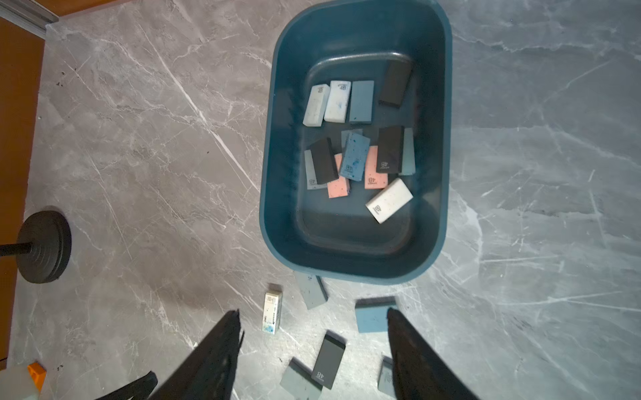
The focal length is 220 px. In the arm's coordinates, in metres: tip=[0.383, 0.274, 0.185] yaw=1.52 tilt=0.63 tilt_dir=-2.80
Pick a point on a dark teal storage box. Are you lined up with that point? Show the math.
Dark teal storage box: at (274, 173)
Spot straight below the gripper: (347, 271)
Offset right in the image ≈ -0.074 m
Offset up in the image ≈ 0.086 m
Image right, in the arm's axes = (cos(yaw), sin(yaw)) = (cos(1.52), sin(1.52)) = (0.051, 0.999)
Image up, in the arm's axes = (-sin(yaw), cos(yaw)) = (-0.999, 0.051)
Move = offset right * image right + offset up * image up = -0.074 * (0.051, 0.999) + 0.086 * (-0.999, 0.051) = (-0.090, -0.070) m
Target = tip + move = (0.383, 0.274) + (-0.090, -0.070) = (0.293, 0.204) m
Length of the move = sqrt((-0.090)^2 + (-0.070)^2) = 0.114 m
Lined up (within 0.02 m)? 0.114 >= 0.02, so no
